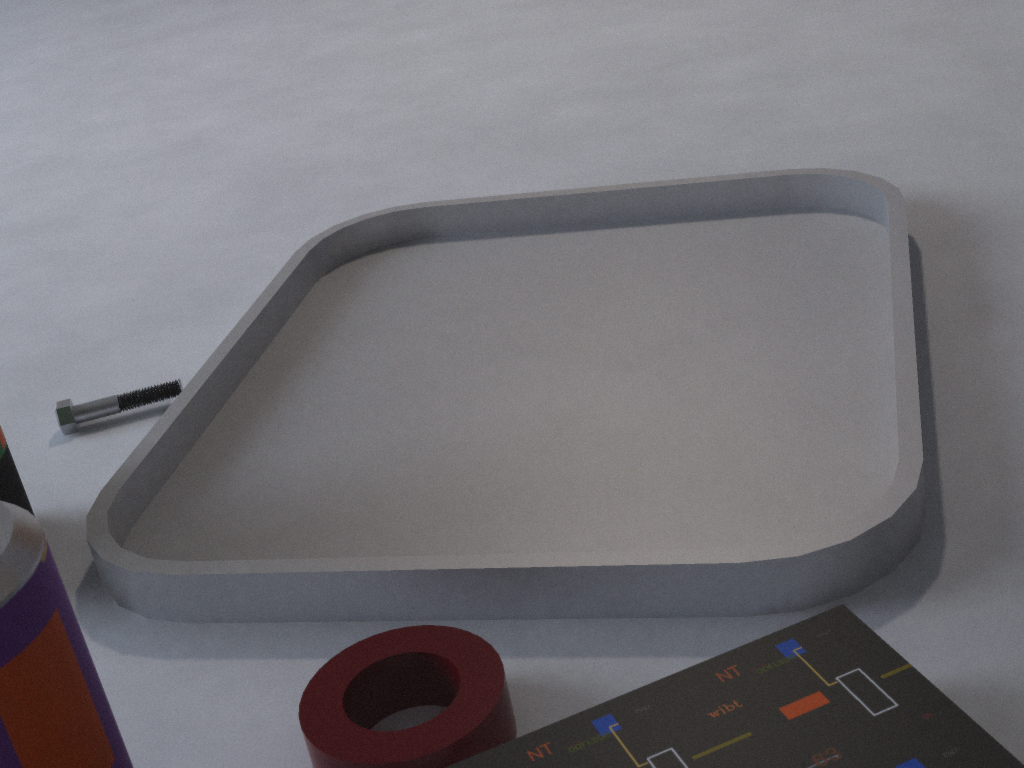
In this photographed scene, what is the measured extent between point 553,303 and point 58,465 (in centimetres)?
21.5

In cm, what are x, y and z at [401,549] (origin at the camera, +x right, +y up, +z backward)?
(-3.6, -5.4, -47.9)

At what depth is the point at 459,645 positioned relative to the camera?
0.402m

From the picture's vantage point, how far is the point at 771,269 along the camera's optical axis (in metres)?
0.622

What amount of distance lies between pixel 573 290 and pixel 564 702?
0.882ft

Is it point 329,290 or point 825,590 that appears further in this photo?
point 329,290

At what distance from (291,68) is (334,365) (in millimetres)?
539

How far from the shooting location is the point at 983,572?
0.421m

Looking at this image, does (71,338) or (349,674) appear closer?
(349,674)

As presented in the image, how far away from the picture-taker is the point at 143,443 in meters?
0.543

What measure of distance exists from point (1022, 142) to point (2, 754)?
59.3 centimetres

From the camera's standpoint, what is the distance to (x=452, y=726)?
372 millimetres

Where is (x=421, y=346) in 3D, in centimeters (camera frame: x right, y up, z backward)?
(-3.8, 1.6, -61.4)

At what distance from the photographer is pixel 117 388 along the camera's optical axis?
637 mm

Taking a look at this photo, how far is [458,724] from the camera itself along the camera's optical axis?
14.67 inches

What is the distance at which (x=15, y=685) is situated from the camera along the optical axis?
256 mm

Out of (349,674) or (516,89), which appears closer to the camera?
(349,674)
